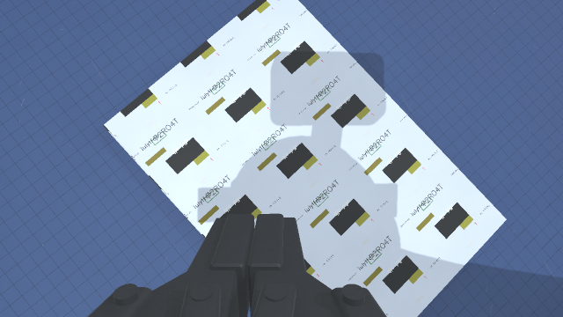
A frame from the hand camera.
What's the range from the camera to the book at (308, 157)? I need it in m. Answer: 0.252m
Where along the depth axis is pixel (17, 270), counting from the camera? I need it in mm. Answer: 237mm
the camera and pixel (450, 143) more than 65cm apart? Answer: no
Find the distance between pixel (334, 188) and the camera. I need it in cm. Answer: 25.1cm
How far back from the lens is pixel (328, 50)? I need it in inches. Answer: 10.4in
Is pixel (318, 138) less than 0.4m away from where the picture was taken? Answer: yes
